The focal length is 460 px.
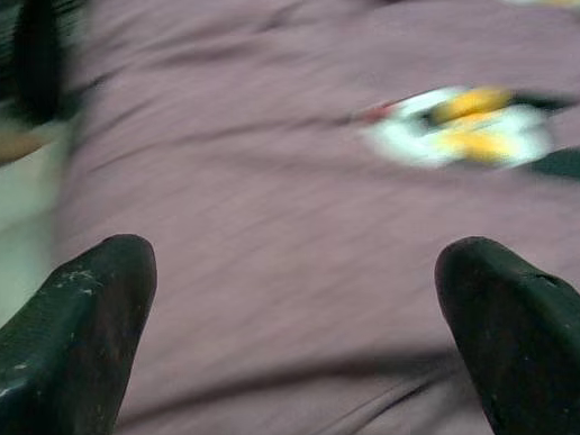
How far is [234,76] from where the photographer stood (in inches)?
12.61

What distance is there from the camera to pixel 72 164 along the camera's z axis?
25.9 centimetres

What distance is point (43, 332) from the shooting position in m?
0.059

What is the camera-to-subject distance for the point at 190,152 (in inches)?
9.98

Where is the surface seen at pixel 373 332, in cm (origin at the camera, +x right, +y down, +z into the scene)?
(2.9, 4.0, 15.8)

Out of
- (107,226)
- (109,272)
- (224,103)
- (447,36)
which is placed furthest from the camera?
(447,36)

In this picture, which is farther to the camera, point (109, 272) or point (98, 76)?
point (98, 76)

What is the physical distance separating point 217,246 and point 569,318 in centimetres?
14.7

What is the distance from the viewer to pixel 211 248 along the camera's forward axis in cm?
19.4

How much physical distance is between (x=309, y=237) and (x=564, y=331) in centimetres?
13.9

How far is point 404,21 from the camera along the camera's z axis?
0.411m

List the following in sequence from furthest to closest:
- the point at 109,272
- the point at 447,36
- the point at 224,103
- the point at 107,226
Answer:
1. the point at 447,36
2. the point at 224,103
3. the point at 107,226
4. the point at 109,272

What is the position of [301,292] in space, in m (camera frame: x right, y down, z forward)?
(0.004, 0.029, 0.173)

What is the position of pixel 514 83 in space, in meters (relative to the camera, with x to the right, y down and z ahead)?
(0.155, -0.093, 0.327)

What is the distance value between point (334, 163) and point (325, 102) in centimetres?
6.5

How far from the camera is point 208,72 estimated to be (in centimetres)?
32.7

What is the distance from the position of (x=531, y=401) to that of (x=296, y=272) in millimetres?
117

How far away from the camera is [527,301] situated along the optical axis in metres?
0.072

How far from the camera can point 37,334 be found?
0.193 feet

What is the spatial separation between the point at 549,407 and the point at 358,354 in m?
0.086

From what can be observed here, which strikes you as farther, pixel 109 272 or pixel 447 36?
pixel 447 36

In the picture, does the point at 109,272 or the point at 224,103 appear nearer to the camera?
the point at 109,272

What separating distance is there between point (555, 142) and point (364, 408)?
207 millimetres
